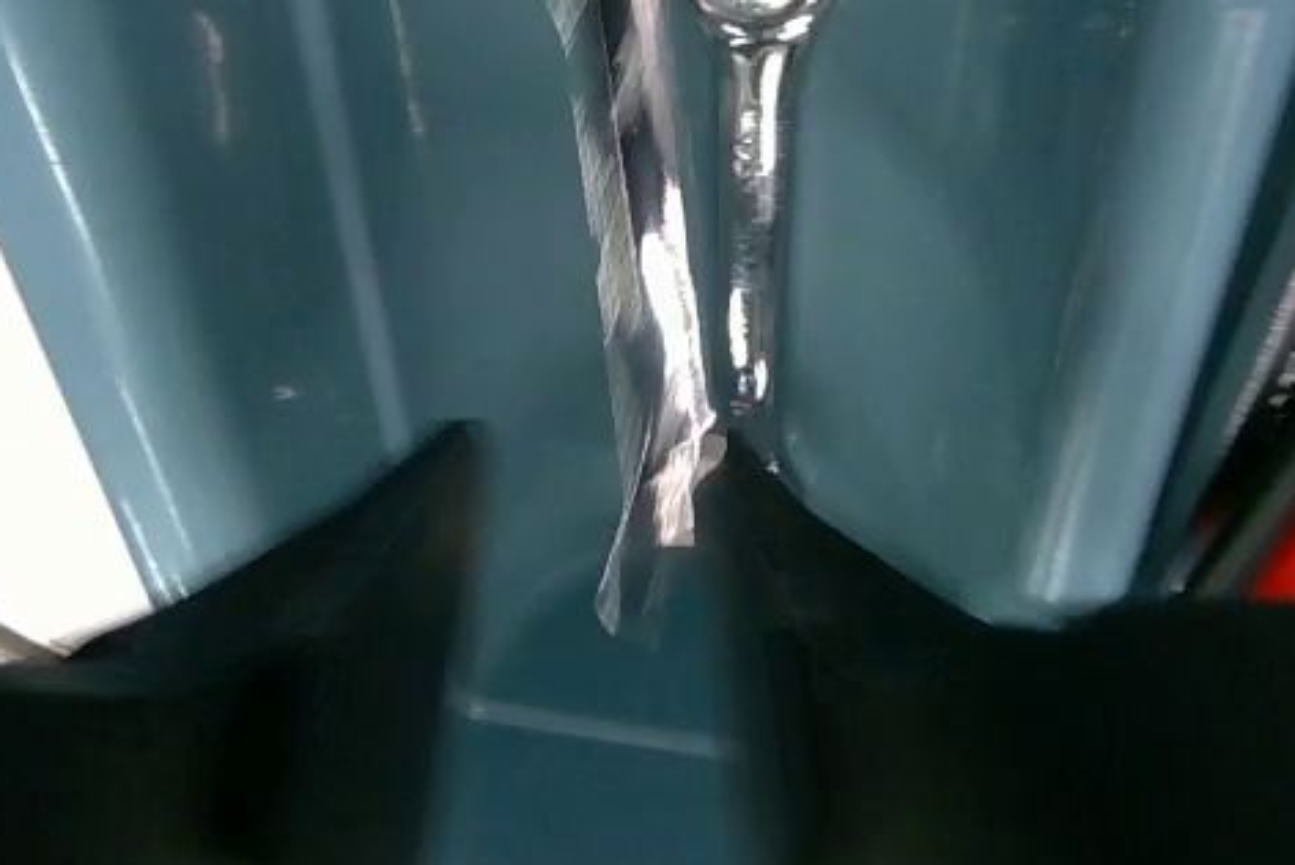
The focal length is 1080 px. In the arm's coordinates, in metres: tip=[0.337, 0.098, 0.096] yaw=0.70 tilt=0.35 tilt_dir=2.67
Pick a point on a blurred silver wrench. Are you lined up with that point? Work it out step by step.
Blurred silver wrench: at (629, 199)
Spot straight below the gripper: (651, 234)
Offset right in the image ≈ -0.005 m
Offset up in the image ≈ 0.007 m
Image right, in the arm's axes = (cos(yaw), sin(yaw)) = (cos(0.70), sin(0.70)) = (0.765, 0.644)
Image up, in the arm's axes = (-sin(yaw), cos(yaw)) = (-0.644, 0.765)
Move = offset right * image right + offset up * image up = -0.005 * (0.765, 0.644) + 0.007 * (-0.644, 0.765) = (-0.008, 0.002) m
New position = tip + move = (0.337, 0.098) + (-0.008, 0.002) = (0.329, 0.100) m
Distance to move = sqrt((-0.008)^2 + 0.002^2) = 0.008 m
Lined up (within 0.02 m)? 0.008 < 0.02, so yes
